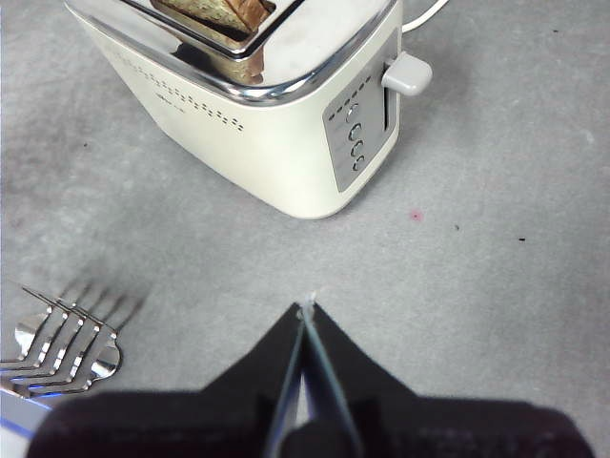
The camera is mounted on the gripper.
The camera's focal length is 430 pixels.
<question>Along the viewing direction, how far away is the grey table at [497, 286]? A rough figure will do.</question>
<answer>36 cm</answer>
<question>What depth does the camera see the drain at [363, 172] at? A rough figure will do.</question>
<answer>No drain in view, so I can't say.</answer>
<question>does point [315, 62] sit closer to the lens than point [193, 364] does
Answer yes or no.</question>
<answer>Yes</answer>
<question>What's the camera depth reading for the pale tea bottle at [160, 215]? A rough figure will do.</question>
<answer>The camera can't see the pale tea bottle from here.</answer>
